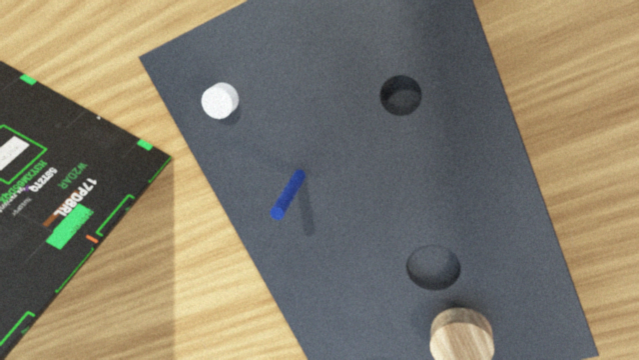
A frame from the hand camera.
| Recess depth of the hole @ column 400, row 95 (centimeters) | 1 cm |
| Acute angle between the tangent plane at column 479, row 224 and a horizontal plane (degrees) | 0 deg |
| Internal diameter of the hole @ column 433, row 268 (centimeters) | 2 cm |
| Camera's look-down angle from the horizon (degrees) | 63 deg |
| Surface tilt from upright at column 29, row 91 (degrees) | 22 deg |
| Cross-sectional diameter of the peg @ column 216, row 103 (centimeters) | 1 cm |
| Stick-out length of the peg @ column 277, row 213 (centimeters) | 3 cm |
